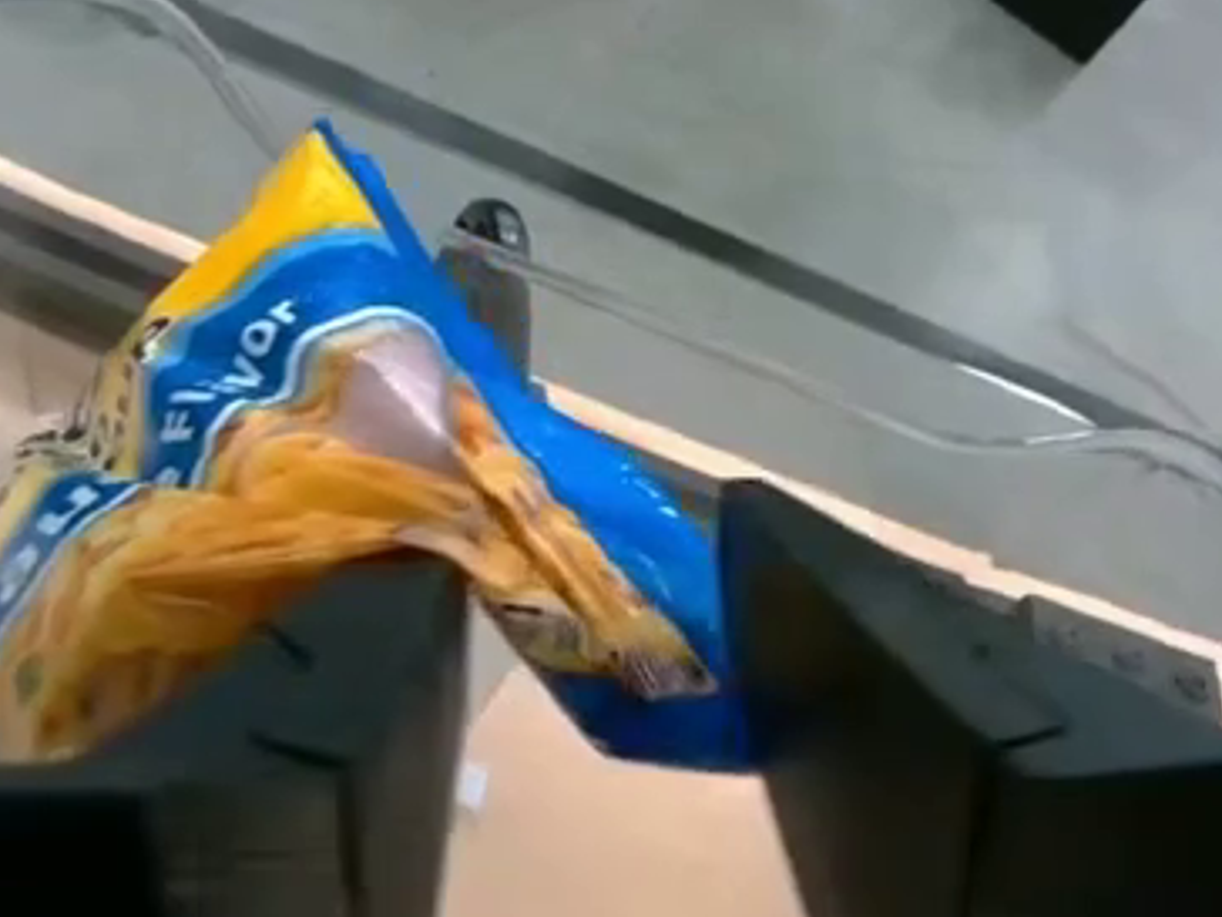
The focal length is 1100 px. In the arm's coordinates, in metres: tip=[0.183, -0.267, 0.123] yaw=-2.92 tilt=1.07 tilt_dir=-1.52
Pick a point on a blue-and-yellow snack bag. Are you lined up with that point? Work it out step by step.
Blue-and-yellow snack bag: pixel (327, 515)
Where the gripper would land if lowered straight down: (618, 543)
Error right in the image ≈ -0.030 m
Error up in the image ≈ -0.005 m (measured in the arm's xy plane; from this camera angle, the point appears above the landing spot)
Image right, in the arm's axes = (cos(yaw), sin(yaw)) = (cos(-2.92), sin(-2.92)) = (-0.976, -0.220)
Image up, in the arm's axes = (-sin(yaw), cos(yaw)) = (0.220, -0.976)
Move = error right · image right + error up · image up = -0.030 · (-0.976, -0.220) + (-0.005) · (0.220, -0.976) = (0.028, 0.011) m
Goal = tip + move = (0.183, -0.267) + (0.028, 0.011) = (0.211, -0.256) m
Distance to move = √(0.028² + 0.011²) = 0.030 m
Lined up (within 0.02 m)? 0.030 ≥ 0.02, so no
